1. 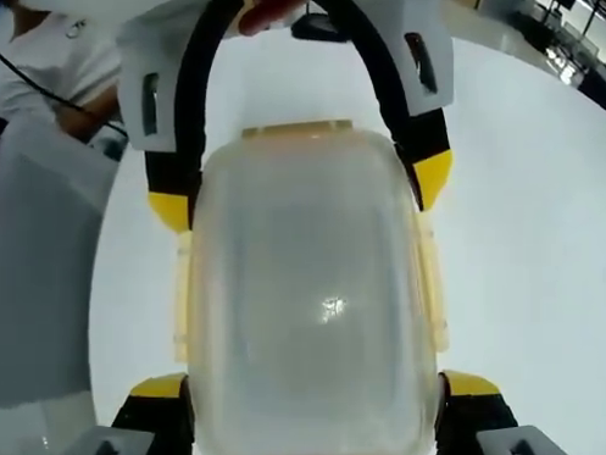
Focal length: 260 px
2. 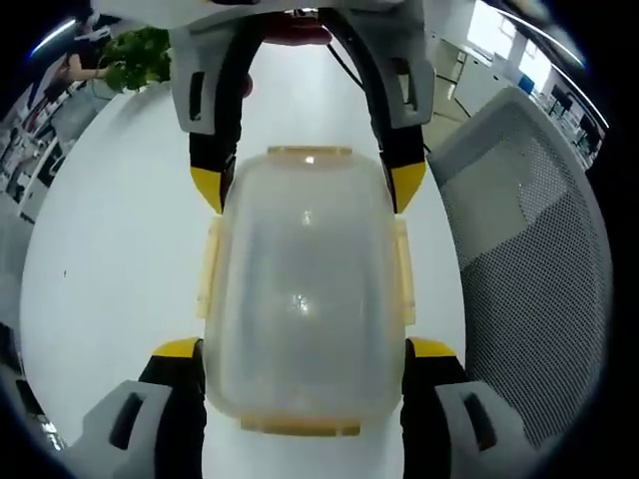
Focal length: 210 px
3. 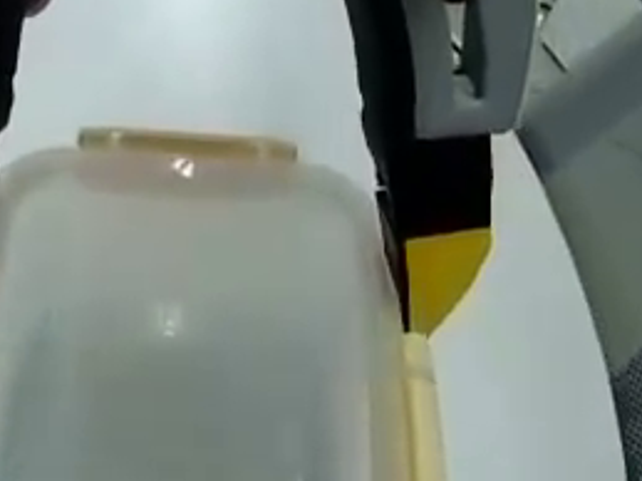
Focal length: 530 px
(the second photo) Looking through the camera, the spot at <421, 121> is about 7.9 cm away.
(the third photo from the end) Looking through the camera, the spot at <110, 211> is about 21.9 cm away.
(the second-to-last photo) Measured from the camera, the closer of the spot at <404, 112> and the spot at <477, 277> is the spot at <404, 112>.
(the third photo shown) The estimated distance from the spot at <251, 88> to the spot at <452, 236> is 20.3 cm.
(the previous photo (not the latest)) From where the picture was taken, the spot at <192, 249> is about 18.8 cm away.
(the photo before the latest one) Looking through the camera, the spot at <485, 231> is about 18.7 cm away.
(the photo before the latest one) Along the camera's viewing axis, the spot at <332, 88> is 30.9 cm out.
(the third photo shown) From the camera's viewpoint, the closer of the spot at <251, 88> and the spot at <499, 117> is the spot at <499, 117>.
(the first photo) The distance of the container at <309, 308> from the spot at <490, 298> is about 14.2 cm.
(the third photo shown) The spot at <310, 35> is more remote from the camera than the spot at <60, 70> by 8.1 cm.
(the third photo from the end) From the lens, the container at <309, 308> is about 14.1 cm away.
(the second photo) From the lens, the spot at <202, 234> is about 19.5 cm away.
